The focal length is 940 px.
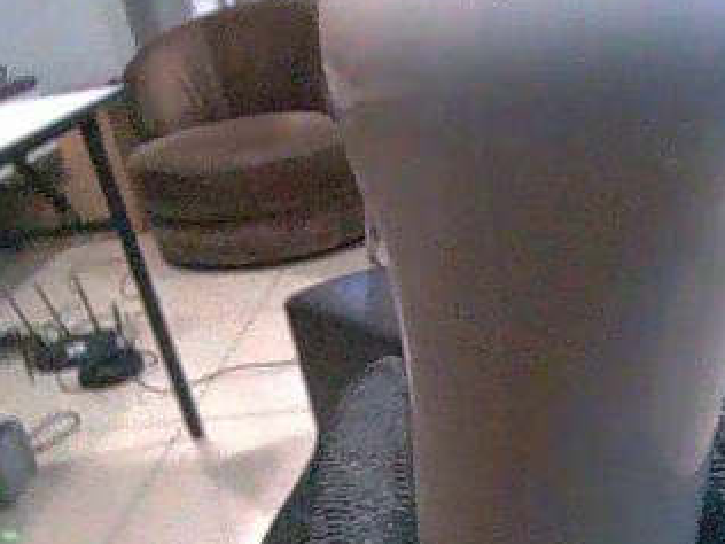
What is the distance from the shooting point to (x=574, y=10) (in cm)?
5.8

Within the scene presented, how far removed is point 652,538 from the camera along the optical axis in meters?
0.057

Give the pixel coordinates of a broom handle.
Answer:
(563, 249)

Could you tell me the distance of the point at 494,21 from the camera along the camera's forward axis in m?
0.060

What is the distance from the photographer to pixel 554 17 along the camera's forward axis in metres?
0.058

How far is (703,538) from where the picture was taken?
66 mm
